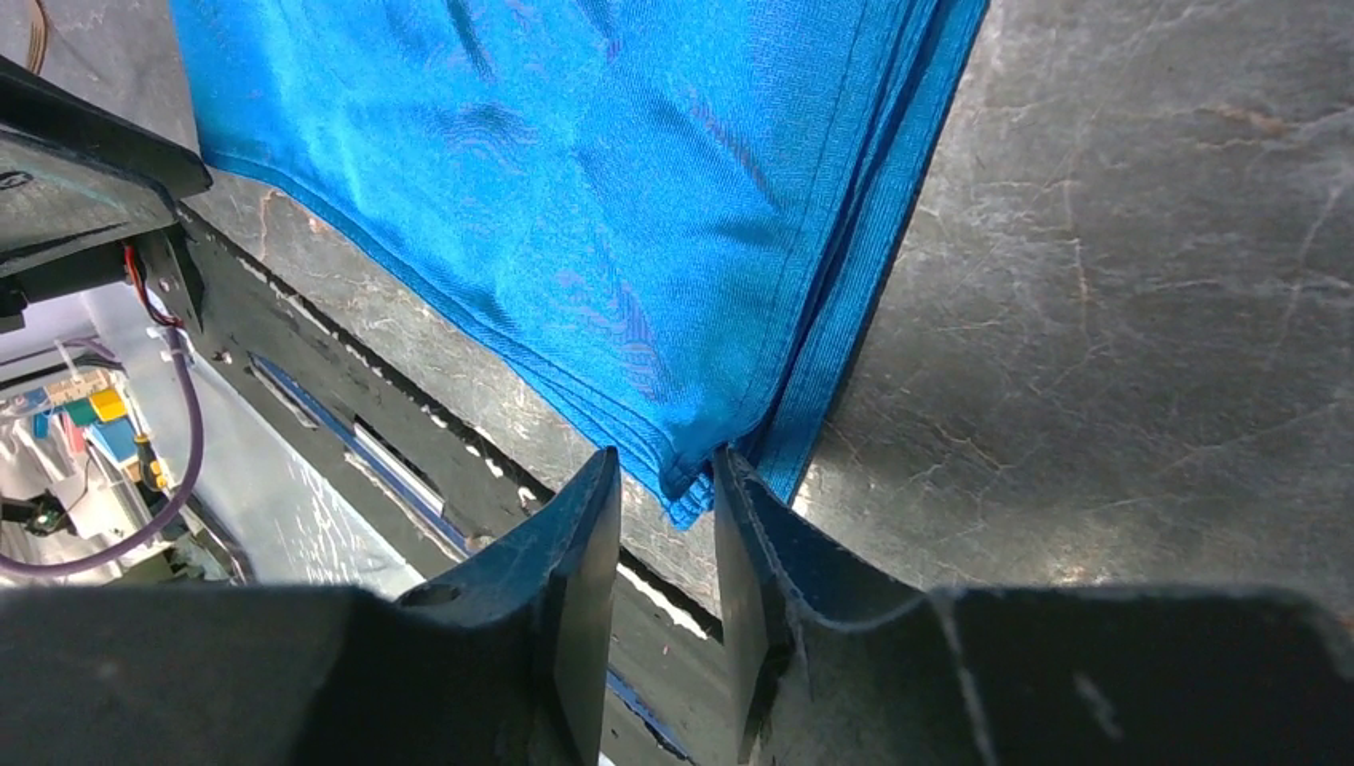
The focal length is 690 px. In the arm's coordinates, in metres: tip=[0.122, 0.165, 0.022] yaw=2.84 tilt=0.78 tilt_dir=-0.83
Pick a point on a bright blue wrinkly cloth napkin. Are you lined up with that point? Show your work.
Bright blue wrinkly cloth napkin: pixel (623, 171)
Spot straight below the gripper: (702, 437)
Gap right in the picture ≈ -0.023 m
Gap up in the picture ≈ 0.056 m
Picture right, in the arm's axes = (cos(yaw), sin(yaw)) = (cos(2.84), sin(2.84)) = (-0.955, 0.297)
Picture up, in the arm's axes = (-sin(yaw), cos(yaw)) = (-0.297, -0.955)
Move = gap right * picture right + gap up * picture up = -0.023 * (-0.955, 0.297) + 0.056 * (-0.297, -0.955) = (0.005, -0.060) m
Target = tip + move = (0.122, 0.165) + (0.005, -0.060) = (0.127, 0.105) m
Length of the move = sqrt(0.005^2 + (-0.060)^2) = 0.060 m
Lined up (within 0.02 m)? 0.060 >= 0.02, so no
